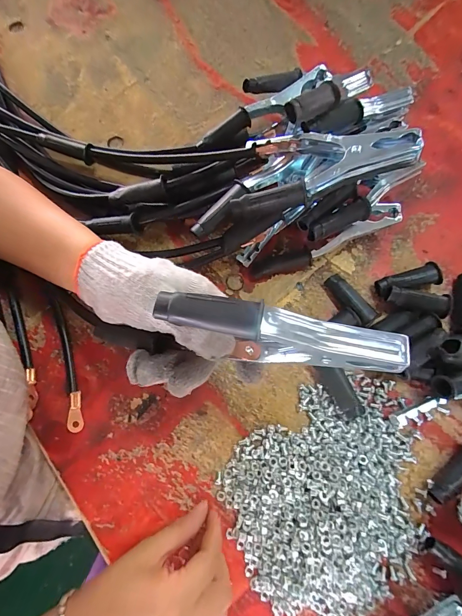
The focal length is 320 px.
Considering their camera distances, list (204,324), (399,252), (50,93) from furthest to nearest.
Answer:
1. (50,93)
2. (399,252)
3. (204,324)

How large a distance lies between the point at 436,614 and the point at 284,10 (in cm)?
67.9

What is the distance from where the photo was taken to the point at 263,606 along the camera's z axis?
0.947ft

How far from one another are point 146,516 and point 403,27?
2.189 feet

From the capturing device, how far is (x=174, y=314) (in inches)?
7.02

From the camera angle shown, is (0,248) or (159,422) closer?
(0,248)

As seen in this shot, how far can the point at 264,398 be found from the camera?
32.7 centimetres

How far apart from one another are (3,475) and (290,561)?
0.824ft

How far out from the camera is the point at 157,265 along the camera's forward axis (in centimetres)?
23.2

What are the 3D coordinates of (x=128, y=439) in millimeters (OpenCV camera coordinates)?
(-101, 128, 317)

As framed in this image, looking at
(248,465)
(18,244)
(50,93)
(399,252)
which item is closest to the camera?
(18,244)

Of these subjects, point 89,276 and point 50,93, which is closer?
point 89,276

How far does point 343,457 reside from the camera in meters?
0.303

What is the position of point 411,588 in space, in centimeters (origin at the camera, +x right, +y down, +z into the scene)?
(15.7, 24.4, 29.6)

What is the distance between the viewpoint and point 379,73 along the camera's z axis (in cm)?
41.3

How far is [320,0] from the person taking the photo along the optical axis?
441mm

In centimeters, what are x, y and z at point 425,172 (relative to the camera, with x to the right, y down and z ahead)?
(22.8, -16.1, 38.3)

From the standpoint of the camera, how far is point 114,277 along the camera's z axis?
224 millimetres

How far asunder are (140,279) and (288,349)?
0.113 metres

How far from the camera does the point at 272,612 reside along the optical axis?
0.285 meters

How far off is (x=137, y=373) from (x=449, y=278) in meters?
0.338

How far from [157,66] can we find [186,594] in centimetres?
54.9

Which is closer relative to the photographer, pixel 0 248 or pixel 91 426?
pixel 0 248
